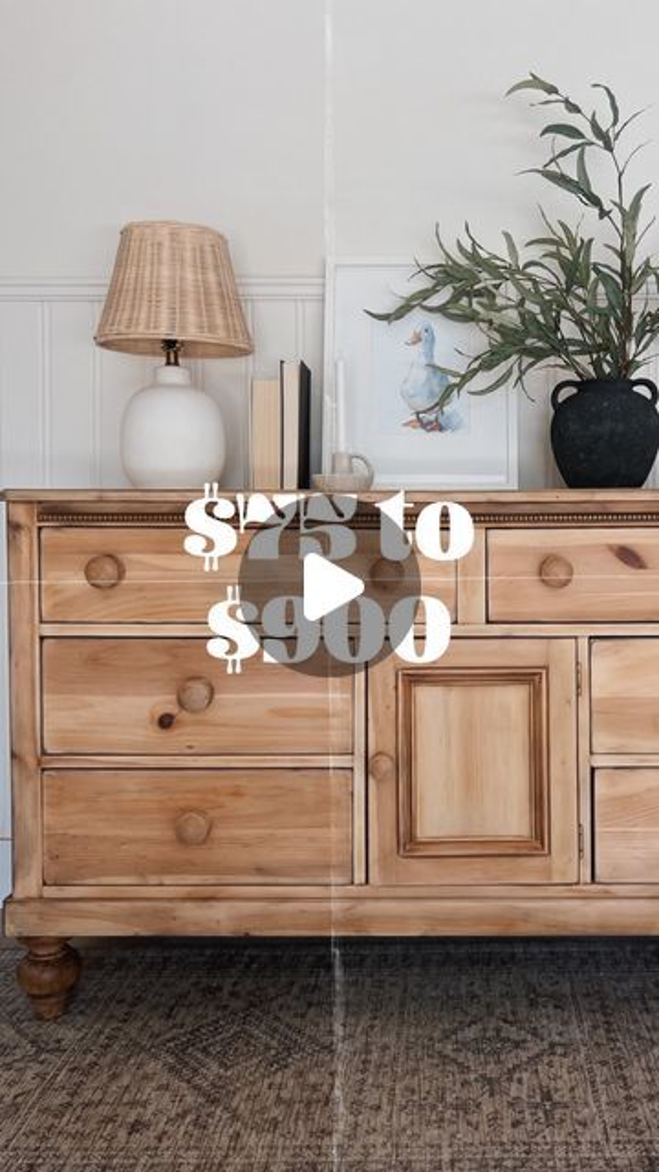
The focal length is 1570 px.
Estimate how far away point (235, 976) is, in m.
2.70
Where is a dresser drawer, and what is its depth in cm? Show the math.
Position in the image: (183, 577)
Endpoints: (44, 577), (454, 574)
Size in the image = √((454 - 44)² + (577 - 574)²) = 410 px
Real size ≈ 64.1 cm
Depth = focal length · real size / size in the image = 1570 · 64.1 / 410 = 245.5 cm
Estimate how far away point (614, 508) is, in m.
2.43
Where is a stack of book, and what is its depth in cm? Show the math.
Position in the image: (280, 429)
Endpoints: (277, 488), (286, 363)
Size in the image = √((286 - 277)² + (488 - 363)²) = 125 px
Real size ≈ 21.5 cm
Depth = focal length · real size / size in the image = 1570 · 21.5 / 125 = 270.0 cm
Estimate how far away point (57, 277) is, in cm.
292.3
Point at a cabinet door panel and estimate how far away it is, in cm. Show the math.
Position in the image: (475, 766)
Endpoints: (451, 881), (502, 640)
Size in the image = √((502 - 451)² + (881 - 640)²) = 246 px
Real size ≈ 38.4 cm
Depth = focal length · real size / size in the image = 1570 · 38.4 / 246 = 245.1 cm
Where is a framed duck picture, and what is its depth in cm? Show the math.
Position in the image: (407, 389)
Endpoints: (328, 262), (475, 488)
Size in the image = √((475 - 328)² + (488 - 262)²) = 270 px
Real size ≈ 49.1 cm
Depth = focal length · real size / size in the image = 1570 · 49.1 / 270 = 285.5 cm
